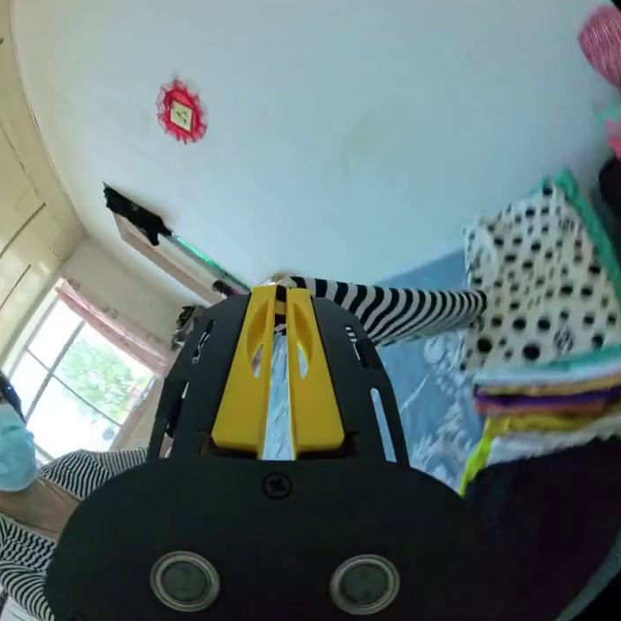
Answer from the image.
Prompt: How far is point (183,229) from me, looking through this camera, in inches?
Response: about 78.5 in

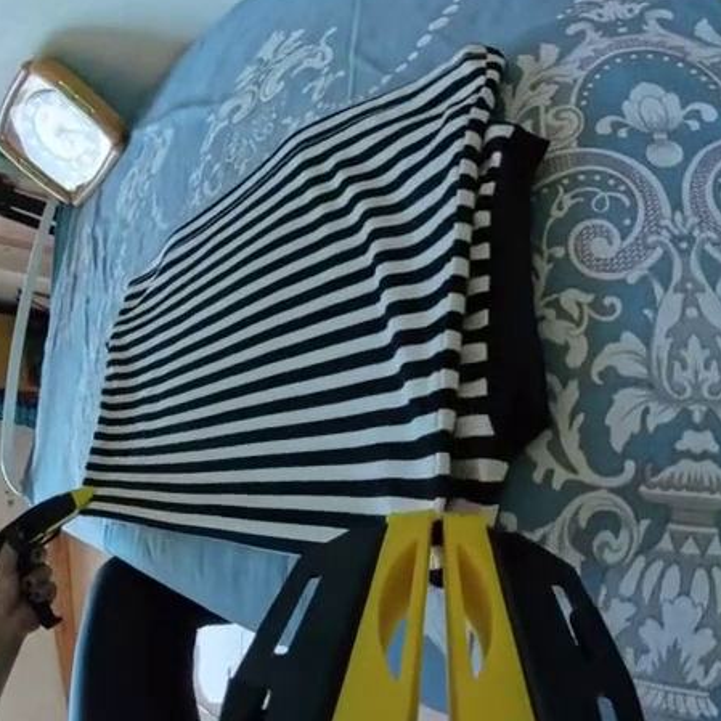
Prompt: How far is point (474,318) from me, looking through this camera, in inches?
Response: about 11.3 in

